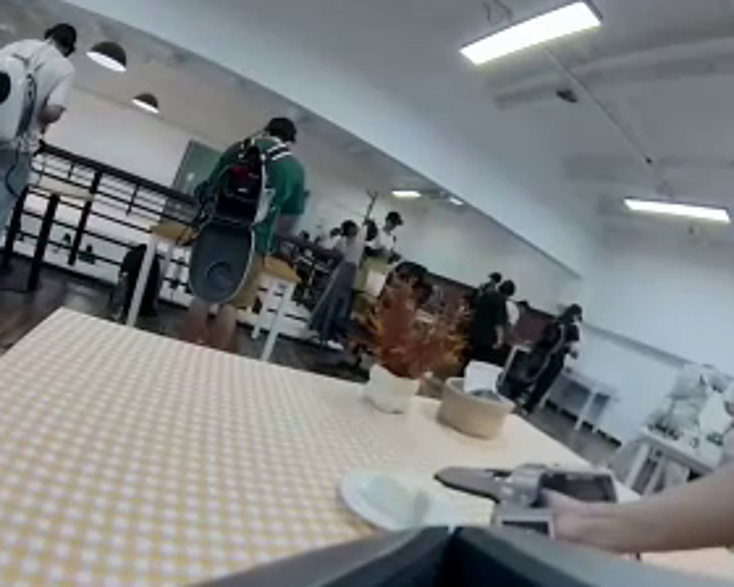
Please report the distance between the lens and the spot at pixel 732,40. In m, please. 1.7
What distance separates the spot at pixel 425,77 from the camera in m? 3.9
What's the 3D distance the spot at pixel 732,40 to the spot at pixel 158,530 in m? 3.5
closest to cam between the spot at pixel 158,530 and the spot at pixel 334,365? spot at pixel 158,530
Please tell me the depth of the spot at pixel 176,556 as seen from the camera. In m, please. 0.3
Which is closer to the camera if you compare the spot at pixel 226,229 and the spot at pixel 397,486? spot at pixel 397,486
